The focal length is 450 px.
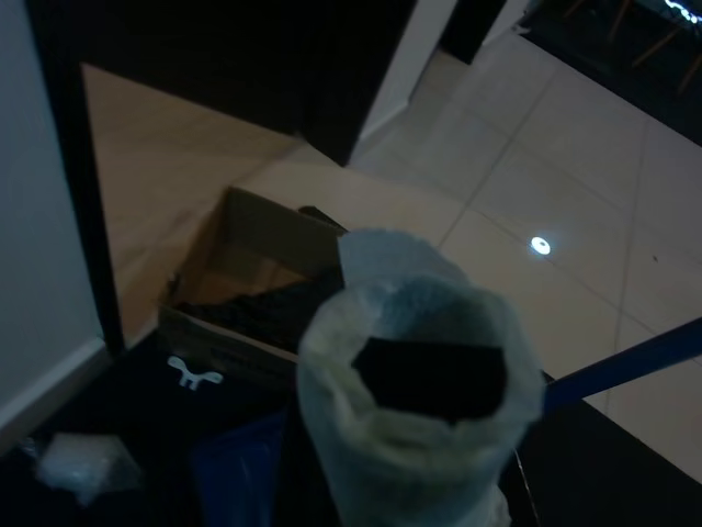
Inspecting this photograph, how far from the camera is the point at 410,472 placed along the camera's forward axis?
0.115 meters

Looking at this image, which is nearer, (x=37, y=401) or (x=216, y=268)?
(x=37, y=401)

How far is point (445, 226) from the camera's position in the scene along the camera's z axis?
3.681 feet

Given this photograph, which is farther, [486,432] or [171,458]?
[171,458]

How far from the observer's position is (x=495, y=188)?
128.2 cm

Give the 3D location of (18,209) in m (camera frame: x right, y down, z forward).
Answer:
(-0.271, -0.041, 0.361)

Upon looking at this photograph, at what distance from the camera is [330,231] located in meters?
0.767

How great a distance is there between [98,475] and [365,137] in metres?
0.895

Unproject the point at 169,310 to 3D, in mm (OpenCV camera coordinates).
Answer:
(-236, 64, 573)

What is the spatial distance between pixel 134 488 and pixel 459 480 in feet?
1.816

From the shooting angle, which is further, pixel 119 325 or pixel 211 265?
pixel 211 265

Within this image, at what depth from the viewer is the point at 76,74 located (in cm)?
31.3

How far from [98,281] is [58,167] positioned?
179mm

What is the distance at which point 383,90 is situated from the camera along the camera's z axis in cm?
103.8

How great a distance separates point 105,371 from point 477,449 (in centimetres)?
65.5

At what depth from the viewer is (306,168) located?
1.096 metres

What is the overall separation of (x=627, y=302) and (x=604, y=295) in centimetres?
7.2

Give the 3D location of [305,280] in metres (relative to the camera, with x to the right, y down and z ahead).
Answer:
(-0.093, 0.040, 0.870)

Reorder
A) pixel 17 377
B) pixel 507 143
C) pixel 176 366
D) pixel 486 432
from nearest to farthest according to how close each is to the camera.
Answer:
pixel 486 432, pixel 17 377, pixel 176 366, pixel 507 143

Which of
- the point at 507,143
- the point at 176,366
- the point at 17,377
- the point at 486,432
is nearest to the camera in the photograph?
the point at 486,432

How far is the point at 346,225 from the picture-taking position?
103.2 centimetres

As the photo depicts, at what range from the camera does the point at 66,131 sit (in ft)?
1.125

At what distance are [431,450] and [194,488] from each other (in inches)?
22.92
